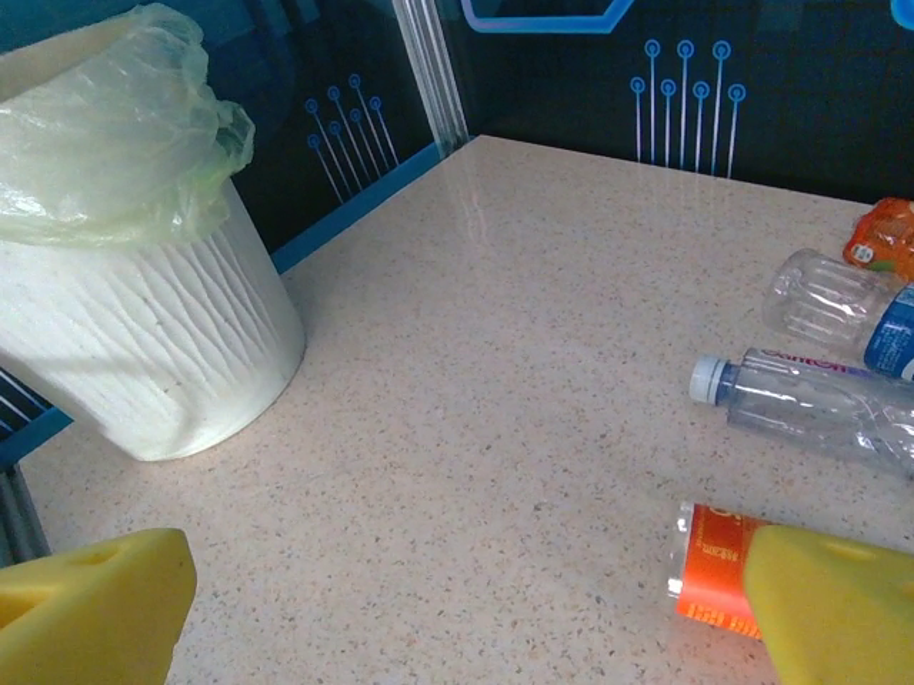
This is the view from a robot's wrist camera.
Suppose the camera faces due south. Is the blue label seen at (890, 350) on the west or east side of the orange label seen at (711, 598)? west
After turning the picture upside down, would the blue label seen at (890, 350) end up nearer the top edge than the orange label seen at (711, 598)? no
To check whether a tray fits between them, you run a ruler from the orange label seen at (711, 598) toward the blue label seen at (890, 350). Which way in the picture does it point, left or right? right
